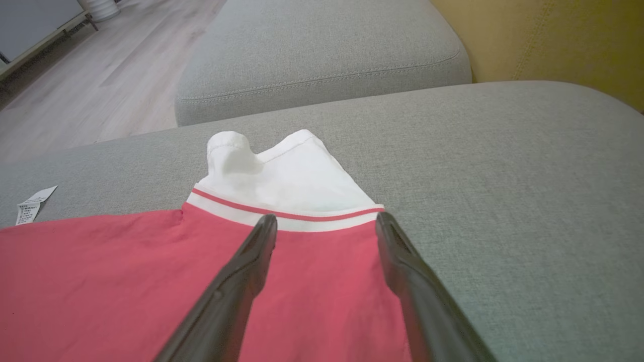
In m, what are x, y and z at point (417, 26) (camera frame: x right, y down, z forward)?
(0.170, -0.311, 0.431)

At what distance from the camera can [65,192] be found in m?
0.26

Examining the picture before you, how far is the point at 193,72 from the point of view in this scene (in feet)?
1.50

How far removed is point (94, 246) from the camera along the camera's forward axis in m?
0.20

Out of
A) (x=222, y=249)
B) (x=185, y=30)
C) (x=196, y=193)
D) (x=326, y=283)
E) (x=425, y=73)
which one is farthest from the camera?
(x=185, y=30)

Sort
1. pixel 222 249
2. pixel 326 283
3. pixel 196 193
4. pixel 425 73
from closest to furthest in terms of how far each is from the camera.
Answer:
pixel 326 283, pixel 222 249, pixel 196 193, pixel 425 73

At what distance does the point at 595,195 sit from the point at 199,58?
0.60m

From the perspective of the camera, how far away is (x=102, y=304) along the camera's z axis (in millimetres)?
170

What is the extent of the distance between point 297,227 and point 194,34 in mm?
1968

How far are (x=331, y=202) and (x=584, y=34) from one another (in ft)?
1.39

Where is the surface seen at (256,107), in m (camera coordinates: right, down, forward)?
(-0.114, -0.163, 0.427)

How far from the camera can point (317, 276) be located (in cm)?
15.8

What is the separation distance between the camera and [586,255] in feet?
0.50

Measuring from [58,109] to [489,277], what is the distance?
1.98 m

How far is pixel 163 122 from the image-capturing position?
3.326 feet

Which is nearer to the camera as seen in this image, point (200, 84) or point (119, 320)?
point (119, 320)

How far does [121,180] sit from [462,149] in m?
0.34

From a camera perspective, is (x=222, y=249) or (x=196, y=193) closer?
(x=222, y=249)

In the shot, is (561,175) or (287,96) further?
(287,96)

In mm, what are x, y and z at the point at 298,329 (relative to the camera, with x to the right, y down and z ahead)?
(-14, 73, 142)

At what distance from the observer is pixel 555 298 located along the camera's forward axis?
14.2 cm

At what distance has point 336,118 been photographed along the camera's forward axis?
10.91 inches

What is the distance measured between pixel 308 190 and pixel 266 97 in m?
0.29
